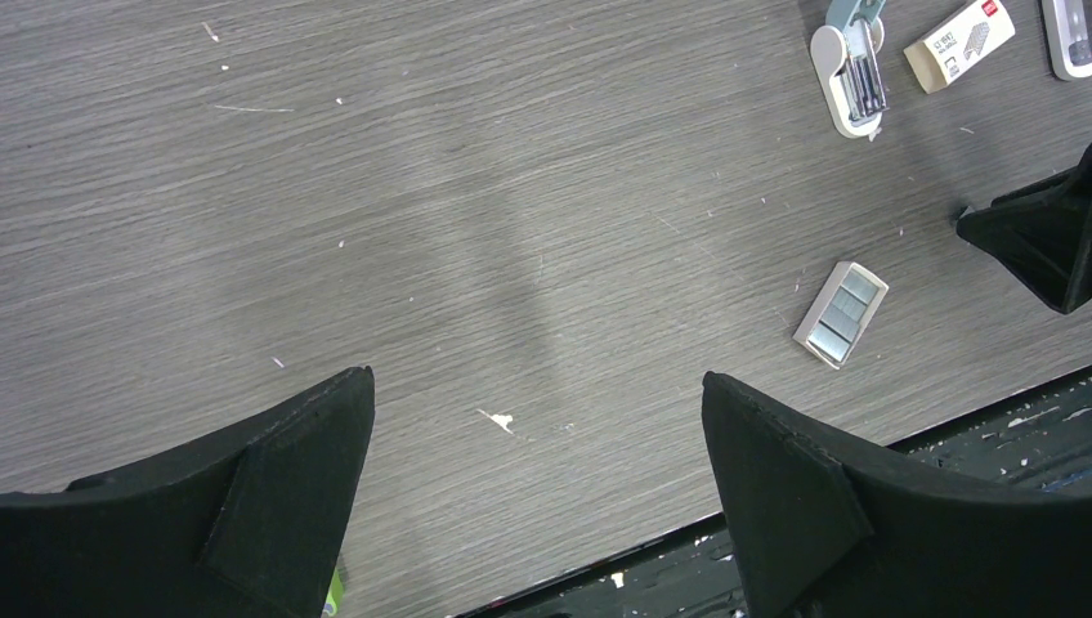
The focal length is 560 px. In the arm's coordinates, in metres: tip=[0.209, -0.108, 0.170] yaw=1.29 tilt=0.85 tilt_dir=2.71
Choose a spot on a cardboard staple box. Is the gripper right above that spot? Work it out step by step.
Cardboard staple box: pixel (958, 43)
Spot straight below the gripper: (492, 335)
Error right in the image ≈ 0.266 m
Error up in the image ≈ 0.168 m
Image right, in the arm's axes = (cos(yaw), sin(yaw)) = (cos(1.29), sin(1.29)) = (0.277, 0.961)
Image up, in the arm's axes = (-sin(yaw), cos(yaw)) = (-0.961, 0.277)
Move = error right · image right + error up · image up = 0.266 · (0.277, 0.961) + 0.168 · (-0.961, 0.277) = (-0.088, 0.302) m
Goal = tip + move = (0.209, -0.108) + (-0.088, 0.302) = (0.121, 0.194) m
Distance to move = √((-0.088)² + 0.302²) = 0.315 m
Lined up (within 0.02 m)? 0.315 ≥ 0.02, so no
